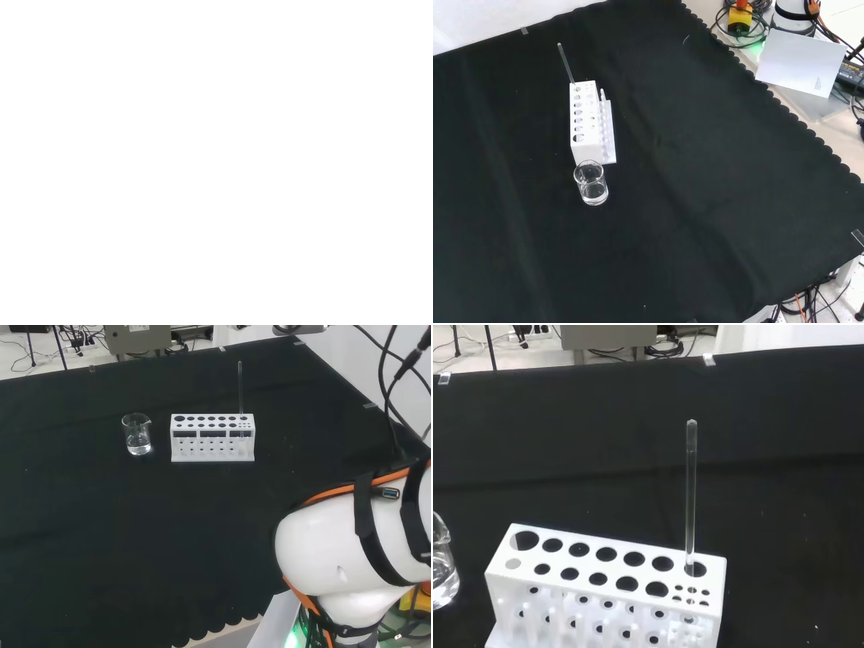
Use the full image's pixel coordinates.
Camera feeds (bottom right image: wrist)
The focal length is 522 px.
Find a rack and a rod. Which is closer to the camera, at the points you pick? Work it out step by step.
Rack: pixel (603, 616), depth: about 53.7 cm
Rod: pixel (689, 496), depth: about 45.6 cm
Depths: 45.6 < 53.7
Closer to the camera: rod
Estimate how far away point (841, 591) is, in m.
0.59
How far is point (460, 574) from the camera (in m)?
0.63
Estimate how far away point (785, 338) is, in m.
1.45
